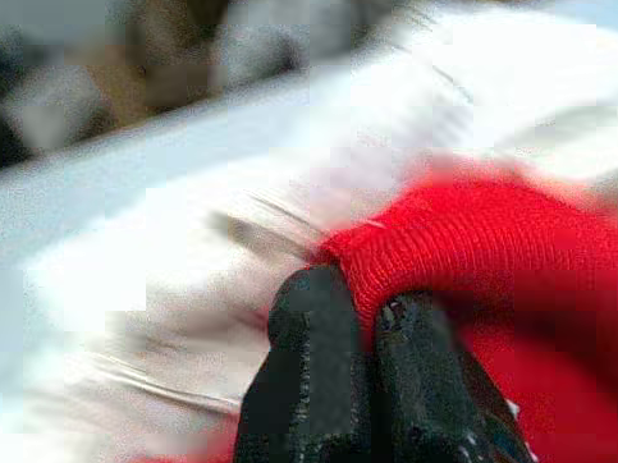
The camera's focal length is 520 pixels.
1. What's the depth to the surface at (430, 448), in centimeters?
5.7 centimeters from the camera.
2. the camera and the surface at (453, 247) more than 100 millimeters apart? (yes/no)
No.
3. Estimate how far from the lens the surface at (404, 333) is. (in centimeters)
Depth: 7.0 centimeters.
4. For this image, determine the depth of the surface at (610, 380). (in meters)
0.095 meters from the camera.
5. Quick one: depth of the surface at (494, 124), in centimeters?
I'd estimate 27.2 centimeters.
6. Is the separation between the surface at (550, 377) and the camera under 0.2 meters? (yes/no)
Yes.
